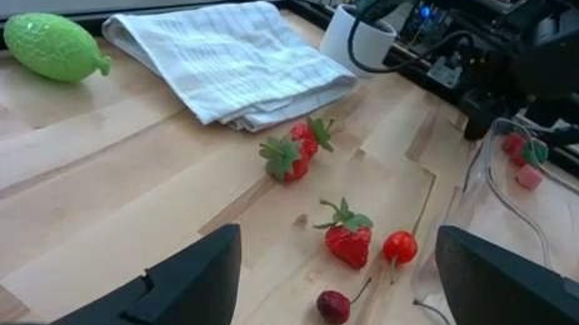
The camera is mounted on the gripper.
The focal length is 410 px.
How far away is the lime-green fruit @ <51, 44> from the hand's fingertips?
A. 118mm B. 183mm C. 438mm D. 283mm
Answer: D
The gripper tips — how far from the cloth @ <248, 75>?
A. 635mm B. 310mm
Answer: B
